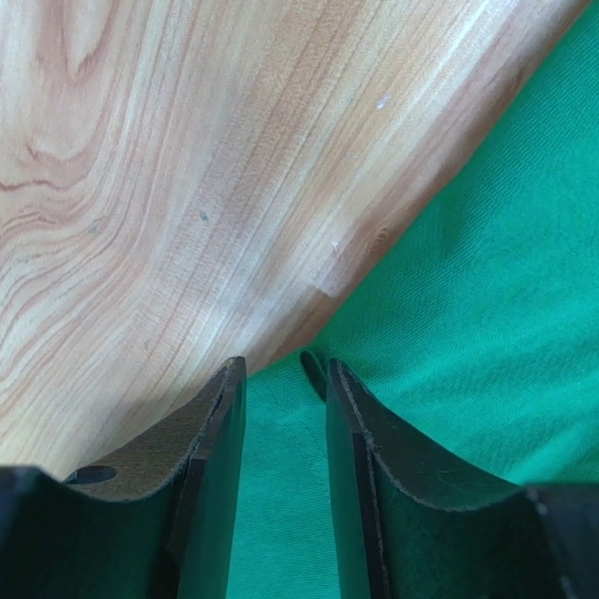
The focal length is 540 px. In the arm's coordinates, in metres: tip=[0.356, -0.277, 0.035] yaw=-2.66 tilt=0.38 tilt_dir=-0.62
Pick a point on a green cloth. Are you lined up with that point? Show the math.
Green cloth: pixel (575, 325)
Spot straight below the gripper: (293, 350)
Error right in the picture ≈ 0.075 m
Error up in the picture ≈ 0.016 m
Picture right, in the arm's axes = (cos(yaw), sin(yaw)) = (cos(-2.66), sin(-2.66)) = (-0.886, -0.463)
Picture up, in the arm's axes = (-sin(yaw), cos(yaw)) = (0.463, -0.886)
Move = error right × picture right + error up × picture up = 0.075 × (-0.886, -0.463) + 0.016 × (0.463, -0.886) = (-0.059, -0.049) m
Target = tip + move = (0.356, -0.277) + (-0.059, -0.049) = (0.297, -0.326) m
Length of the move = √((-0.059)² + (-0.049)²) = 0.077 m
Lined up (within 0.02 m)? 0.077 ≥ 0.02, so no
